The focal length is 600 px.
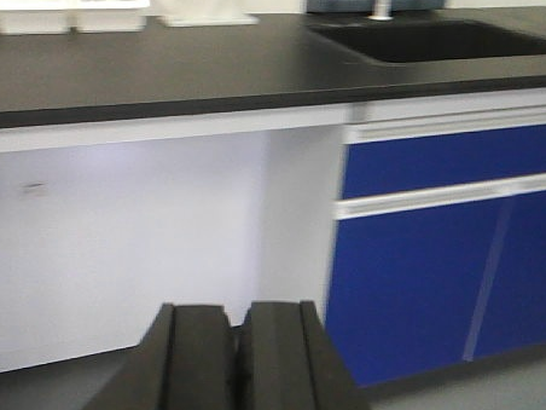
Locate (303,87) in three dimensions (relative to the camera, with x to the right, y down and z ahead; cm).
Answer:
(4.8, -18.5, 94.5)

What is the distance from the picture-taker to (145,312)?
146.2 centimetres

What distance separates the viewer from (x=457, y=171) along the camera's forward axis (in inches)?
45.52

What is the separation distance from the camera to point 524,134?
1.180 meters

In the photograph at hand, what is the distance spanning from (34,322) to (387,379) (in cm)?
80.9

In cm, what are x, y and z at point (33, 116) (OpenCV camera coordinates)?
(-32.6, -12.0, 79.5)

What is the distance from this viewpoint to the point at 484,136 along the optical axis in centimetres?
114.3

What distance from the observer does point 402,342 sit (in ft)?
4.283

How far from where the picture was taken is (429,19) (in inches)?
63.12

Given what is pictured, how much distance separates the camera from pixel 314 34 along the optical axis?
4.484 feet

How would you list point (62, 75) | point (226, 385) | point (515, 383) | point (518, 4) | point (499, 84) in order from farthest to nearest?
point (518, 4), point (515, 383), point (499, 84), point (62, 75), point (226, 385)

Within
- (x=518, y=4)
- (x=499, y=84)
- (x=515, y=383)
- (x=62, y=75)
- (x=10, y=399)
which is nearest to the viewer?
(x=62, y=75)

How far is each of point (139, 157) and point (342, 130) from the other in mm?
481

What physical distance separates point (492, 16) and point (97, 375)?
1413mm

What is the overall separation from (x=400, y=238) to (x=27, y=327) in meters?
0.862

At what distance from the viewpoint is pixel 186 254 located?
4.704 ft

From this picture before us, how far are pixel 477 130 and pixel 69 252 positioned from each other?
34.97 inches

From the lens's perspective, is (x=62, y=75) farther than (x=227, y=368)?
Yes

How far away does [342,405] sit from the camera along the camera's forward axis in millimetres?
88

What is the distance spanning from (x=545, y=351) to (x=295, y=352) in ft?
5.467

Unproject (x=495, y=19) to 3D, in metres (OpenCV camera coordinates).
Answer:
(0.592, -0.494, 1.632)

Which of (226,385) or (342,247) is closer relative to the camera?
(226,385)

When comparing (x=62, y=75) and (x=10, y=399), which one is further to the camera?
(x=10, y=399)
